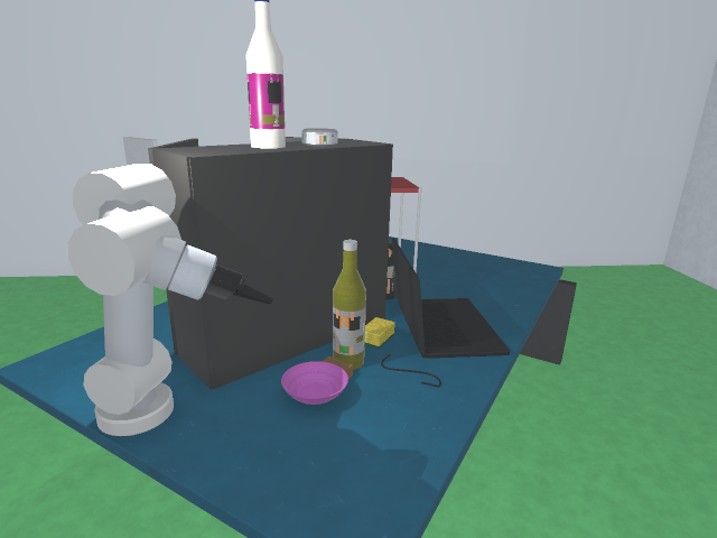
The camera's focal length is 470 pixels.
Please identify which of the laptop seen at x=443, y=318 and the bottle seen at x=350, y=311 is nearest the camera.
bottle
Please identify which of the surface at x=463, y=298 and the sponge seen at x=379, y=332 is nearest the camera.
sponge seen at x=379, y=332
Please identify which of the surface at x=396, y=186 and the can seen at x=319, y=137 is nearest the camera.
can seen at x=319, y=137
